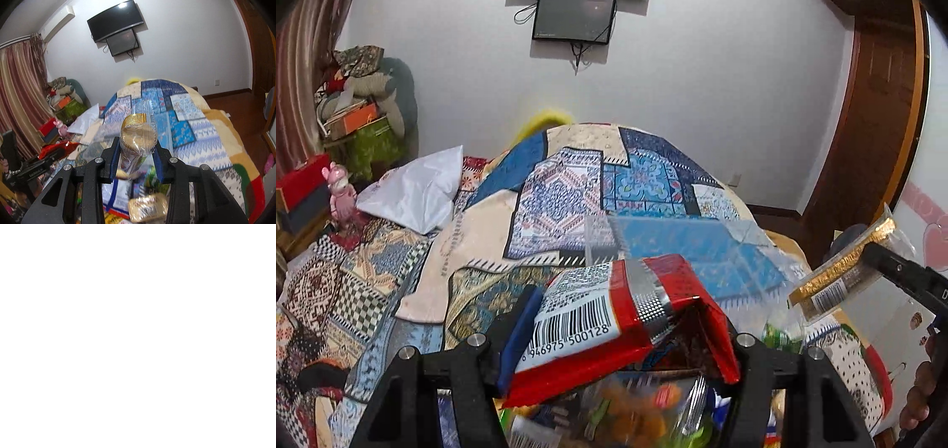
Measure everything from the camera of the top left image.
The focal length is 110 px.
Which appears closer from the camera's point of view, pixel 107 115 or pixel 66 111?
pixel 107 115

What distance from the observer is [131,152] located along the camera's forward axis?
9.8cm

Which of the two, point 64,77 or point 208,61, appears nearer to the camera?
point 208,61

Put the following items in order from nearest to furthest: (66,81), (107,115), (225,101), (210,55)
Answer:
(107,115), (210,55), (225,101), (66,81)

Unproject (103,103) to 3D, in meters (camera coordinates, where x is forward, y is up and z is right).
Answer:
(1.790, 0.196, -0.553)

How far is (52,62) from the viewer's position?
1.481m

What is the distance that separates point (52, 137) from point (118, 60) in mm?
1319

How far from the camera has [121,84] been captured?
1548 millimetres

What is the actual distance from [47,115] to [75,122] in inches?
34.54

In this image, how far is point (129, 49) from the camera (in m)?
1.174

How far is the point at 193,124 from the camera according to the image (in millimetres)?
327

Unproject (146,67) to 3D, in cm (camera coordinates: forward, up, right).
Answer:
(134.7, 63.8, 16.4)

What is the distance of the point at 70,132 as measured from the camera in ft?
3.082

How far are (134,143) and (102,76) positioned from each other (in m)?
1.632

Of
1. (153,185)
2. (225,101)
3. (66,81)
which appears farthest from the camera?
(66,81)

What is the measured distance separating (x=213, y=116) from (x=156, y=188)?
13.02 inches

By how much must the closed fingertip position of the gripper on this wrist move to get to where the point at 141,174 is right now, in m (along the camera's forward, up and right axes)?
(0.119, -0.120, 0.016)

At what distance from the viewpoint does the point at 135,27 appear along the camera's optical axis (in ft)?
3.429

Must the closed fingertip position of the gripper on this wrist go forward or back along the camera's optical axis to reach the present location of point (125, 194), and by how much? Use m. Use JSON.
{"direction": "forward", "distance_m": 0.050}

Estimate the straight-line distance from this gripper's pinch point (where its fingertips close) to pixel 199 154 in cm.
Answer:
20.7

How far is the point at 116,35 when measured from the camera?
42.67 inches

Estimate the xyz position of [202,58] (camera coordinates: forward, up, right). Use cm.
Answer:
(109.4, 76.7, 92.9)

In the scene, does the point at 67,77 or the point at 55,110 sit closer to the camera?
the point at 55,110

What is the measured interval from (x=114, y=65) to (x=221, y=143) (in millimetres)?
1519

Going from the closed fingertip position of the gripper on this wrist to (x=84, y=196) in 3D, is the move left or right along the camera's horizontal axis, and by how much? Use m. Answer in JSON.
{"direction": "left", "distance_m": 0.030}

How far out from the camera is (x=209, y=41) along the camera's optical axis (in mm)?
922

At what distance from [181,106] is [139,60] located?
107.8cm
